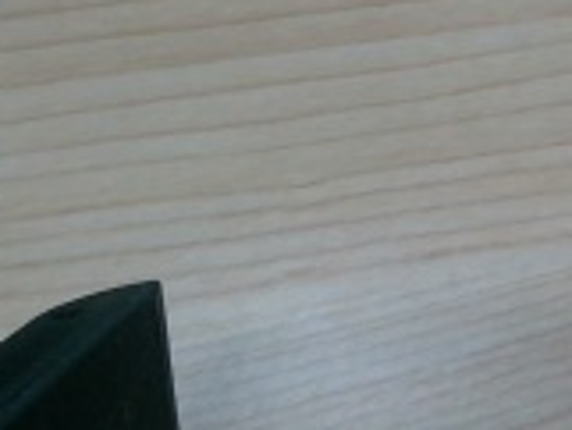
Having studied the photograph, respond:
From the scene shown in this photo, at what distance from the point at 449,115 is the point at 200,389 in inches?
2.70

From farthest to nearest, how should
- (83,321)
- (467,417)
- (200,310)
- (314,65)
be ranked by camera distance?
1. (314,65)
2. (200,310)
3. (467,417)
4. (83,321)

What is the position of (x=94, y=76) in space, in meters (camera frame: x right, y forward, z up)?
(-0.037, 0.171, 0.027)

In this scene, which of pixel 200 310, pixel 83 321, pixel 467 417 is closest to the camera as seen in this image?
pixel 83 321

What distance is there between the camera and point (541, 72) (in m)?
0.151

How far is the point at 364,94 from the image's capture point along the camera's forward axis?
156 millimetres

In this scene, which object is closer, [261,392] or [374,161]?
[261,392]

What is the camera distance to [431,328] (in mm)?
122

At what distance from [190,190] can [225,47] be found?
0.122 ft

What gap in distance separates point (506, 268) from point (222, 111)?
0.213 ft

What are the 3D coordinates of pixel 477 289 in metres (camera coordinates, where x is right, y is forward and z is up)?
(0.031, 0.124, -0.012)

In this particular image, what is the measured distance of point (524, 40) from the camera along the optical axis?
157 mm

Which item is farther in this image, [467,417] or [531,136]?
[531,136]

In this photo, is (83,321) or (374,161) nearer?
(83,321)

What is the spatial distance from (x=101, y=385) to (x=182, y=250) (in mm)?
61

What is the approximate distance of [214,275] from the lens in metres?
0.136

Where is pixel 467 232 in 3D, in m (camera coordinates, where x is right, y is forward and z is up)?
(0.031, 0.131, -0.003)

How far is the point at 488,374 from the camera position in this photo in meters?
0.115

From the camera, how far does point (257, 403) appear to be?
12.0cm

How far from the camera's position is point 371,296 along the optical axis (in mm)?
128

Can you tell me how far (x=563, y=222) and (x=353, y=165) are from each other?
0.040 meters

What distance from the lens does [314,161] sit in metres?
0.147
